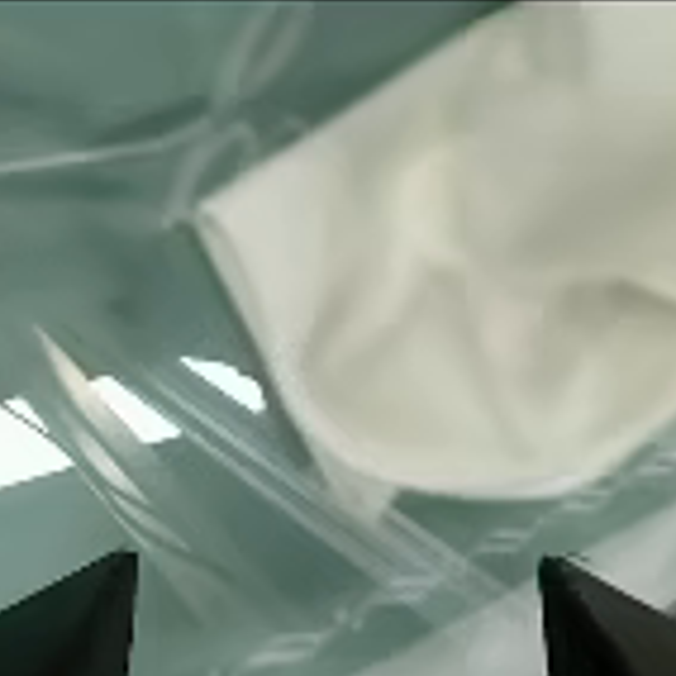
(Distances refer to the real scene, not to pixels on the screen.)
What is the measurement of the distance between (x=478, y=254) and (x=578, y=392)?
66mm

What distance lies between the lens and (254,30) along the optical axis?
18.1 centimetres

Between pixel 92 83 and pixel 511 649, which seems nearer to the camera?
pixel 92 83

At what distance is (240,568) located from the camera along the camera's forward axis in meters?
0.229

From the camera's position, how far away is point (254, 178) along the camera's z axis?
0.192 metres

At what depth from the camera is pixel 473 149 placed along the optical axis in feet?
0.743

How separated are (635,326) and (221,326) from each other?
0.138 metres

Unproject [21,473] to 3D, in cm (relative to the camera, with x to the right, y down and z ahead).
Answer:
(-5.0, 2.2, 18.2)

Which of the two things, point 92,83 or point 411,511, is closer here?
point 92,83

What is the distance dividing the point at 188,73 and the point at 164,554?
0.089 meters

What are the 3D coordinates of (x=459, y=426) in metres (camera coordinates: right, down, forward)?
(0.028, 0.020, 0.262)

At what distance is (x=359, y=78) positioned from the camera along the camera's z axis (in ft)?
0.655

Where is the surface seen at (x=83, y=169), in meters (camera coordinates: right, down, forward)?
(-0.037, -0.025, 0.169)

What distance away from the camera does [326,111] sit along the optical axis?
197mm

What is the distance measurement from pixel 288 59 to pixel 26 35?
0.046 metres

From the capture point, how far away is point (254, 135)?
18.9 cm

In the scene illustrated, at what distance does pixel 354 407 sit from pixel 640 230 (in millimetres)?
92

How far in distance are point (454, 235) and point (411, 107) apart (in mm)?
33

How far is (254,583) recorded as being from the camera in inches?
9.22

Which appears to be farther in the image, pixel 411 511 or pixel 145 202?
pixel 411 511

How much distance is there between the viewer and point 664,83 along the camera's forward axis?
0.256 m

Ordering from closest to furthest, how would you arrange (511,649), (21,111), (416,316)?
(21,111) < (416,316) < (511,649)

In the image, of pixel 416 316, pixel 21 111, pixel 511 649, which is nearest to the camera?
pixel 21 111
